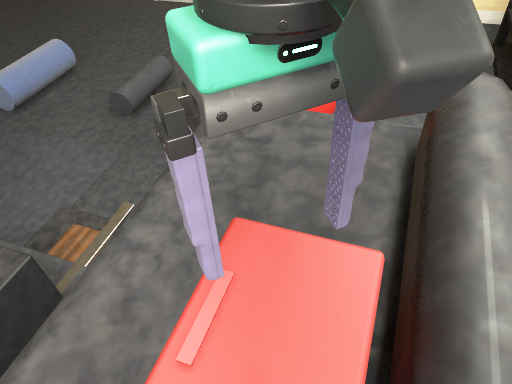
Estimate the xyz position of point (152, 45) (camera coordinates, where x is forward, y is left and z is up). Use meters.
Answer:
(3.101, 0.826, 1.169)

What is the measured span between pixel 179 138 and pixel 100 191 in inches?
74.53

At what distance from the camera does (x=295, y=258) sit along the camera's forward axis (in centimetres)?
41.7

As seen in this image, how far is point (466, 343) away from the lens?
32.4cm

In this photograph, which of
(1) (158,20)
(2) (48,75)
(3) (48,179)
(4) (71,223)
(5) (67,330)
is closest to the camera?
(5) (67,330)

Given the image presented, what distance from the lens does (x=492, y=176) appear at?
454 mm

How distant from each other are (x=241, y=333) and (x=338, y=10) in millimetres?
318

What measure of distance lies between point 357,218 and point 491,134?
0.720 ft

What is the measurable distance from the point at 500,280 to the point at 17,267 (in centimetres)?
111.1

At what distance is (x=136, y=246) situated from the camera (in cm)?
61.0

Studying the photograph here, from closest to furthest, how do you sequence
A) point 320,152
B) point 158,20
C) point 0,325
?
point 320,152 < point 0,325 < point 158,20

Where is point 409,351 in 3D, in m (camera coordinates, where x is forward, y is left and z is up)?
(0.369, -0.146, -0.152)

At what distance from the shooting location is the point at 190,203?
0.617 ft

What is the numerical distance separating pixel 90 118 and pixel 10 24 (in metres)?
2.098

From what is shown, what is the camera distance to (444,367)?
1.050 ft

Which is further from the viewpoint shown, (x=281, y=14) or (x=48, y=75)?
(x=48, y=75)

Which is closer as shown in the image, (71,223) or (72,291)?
(72,291)

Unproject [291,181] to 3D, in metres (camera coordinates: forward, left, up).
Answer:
(0.695, -0.063, 0.019)

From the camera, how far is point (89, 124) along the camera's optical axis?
2338 mm

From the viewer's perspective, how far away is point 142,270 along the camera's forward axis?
576 millimetres

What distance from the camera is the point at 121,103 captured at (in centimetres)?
231.8

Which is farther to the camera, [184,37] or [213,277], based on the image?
[213,277]

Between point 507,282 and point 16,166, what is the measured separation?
230.3 cm
